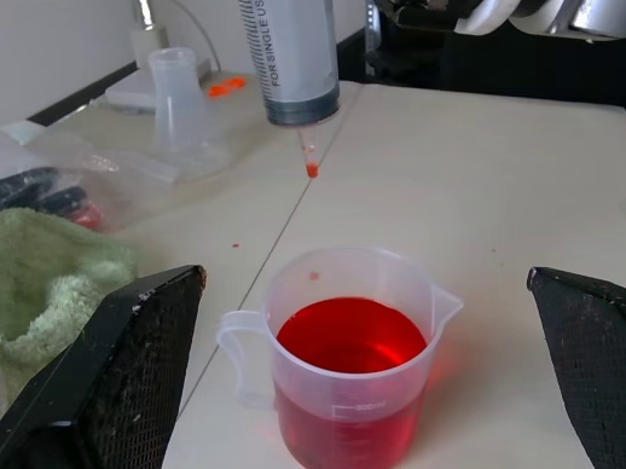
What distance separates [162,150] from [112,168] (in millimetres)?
58

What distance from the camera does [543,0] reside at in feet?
0.66

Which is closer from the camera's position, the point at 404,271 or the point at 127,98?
the point at 404,271

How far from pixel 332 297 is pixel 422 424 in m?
0.10

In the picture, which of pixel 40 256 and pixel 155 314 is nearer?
pixel 155 314

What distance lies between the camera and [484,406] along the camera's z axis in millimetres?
304

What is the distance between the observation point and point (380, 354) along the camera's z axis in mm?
286

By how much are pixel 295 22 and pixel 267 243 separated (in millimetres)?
260

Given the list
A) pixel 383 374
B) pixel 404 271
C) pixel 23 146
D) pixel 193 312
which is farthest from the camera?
pixel 23 146

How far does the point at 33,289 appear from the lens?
352 mm

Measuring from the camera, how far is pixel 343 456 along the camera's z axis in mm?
250

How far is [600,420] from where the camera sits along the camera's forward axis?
76 millimetres

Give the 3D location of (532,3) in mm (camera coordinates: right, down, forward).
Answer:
(95, -101, 205)

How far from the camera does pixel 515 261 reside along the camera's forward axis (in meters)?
0.41

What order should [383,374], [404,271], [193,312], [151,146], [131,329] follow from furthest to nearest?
1. [151,146]
2. [404,271]
3. [383,374]
4. [193,312]
5. [131,329]

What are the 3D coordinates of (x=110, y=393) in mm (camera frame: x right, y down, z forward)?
(-26, 21, 61)

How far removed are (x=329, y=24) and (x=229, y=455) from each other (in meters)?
0.25

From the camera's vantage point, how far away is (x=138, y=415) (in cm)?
6.8

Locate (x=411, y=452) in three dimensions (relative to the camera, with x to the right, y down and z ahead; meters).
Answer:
(0.059, 0.132, 0.282)

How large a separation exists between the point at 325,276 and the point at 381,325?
0.150 feet

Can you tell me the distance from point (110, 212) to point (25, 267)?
12.9 centimetres

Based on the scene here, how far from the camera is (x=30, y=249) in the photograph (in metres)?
0.36

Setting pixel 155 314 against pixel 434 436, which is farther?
pixel 434 436
